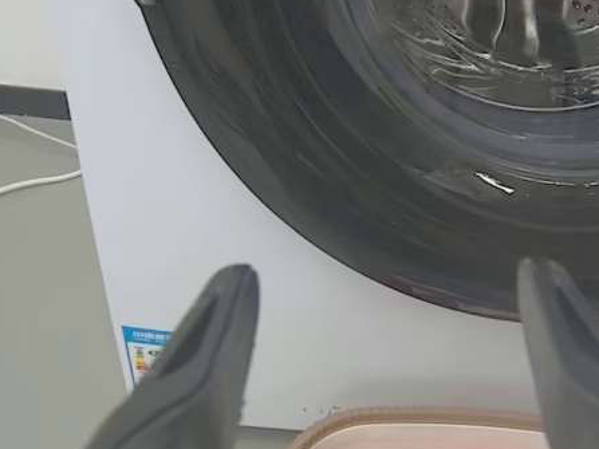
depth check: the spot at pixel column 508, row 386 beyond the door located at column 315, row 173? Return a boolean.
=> true
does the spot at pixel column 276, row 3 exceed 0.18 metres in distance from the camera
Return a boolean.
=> true
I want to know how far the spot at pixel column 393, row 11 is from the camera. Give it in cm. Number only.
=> 40.6
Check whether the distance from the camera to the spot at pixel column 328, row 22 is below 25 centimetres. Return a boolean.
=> false
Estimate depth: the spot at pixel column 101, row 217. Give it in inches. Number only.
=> 19.4
